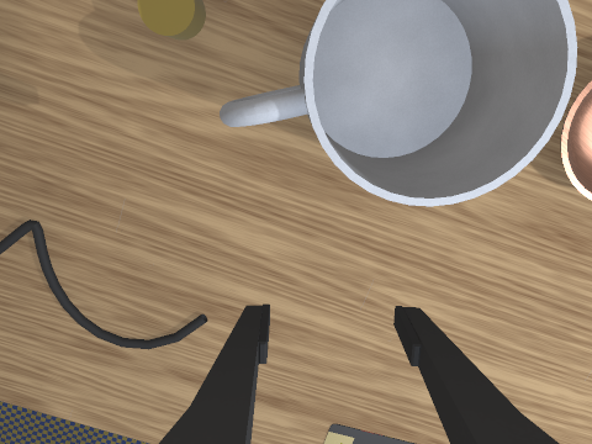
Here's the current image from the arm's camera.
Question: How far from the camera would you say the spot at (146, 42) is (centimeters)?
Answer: 24.7

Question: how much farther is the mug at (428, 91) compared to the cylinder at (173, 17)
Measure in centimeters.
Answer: 3.6

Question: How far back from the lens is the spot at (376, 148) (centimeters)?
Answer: 26.1

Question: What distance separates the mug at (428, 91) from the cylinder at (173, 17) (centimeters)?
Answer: 13.2

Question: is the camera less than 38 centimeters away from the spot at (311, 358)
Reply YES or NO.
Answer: YES

